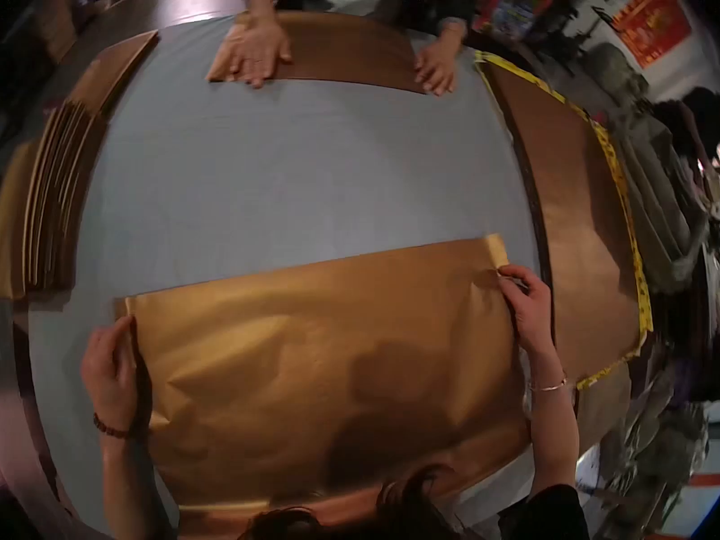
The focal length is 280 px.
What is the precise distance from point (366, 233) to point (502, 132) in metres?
0.335

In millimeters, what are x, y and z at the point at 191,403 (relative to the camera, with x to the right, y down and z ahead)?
(-180, 143, 230)

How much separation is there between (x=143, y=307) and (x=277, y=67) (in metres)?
0.380

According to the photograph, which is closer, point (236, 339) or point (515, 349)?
point (236, 339)

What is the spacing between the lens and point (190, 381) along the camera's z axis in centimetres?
23.5

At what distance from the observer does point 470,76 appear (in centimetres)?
42.0

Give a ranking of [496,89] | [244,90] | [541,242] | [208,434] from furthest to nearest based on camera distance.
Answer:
[496,89], [541,242], [244,90], [208,434]

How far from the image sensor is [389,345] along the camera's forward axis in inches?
11.53

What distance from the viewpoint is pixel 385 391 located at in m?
0.284

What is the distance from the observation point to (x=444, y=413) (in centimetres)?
29.3

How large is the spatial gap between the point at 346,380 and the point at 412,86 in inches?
17.93

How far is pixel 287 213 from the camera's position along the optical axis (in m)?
0.301

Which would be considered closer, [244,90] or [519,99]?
[244,90]

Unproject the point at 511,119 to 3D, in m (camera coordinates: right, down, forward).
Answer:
(0.297, -0.296, 0.424)

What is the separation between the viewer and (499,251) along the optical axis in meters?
0.343

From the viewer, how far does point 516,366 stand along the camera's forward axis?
0.319 m

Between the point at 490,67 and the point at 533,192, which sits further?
the point at 490,67

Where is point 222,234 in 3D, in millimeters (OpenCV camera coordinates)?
(-157, -40, 286)

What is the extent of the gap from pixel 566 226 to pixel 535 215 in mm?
76

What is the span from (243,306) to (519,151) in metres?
0.501

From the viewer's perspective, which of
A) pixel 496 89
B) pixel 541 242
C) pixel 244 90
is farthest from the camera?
pixel 496 89

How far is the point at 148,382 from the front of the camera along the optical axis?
215 mm

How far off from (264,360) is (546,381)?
1.141ft
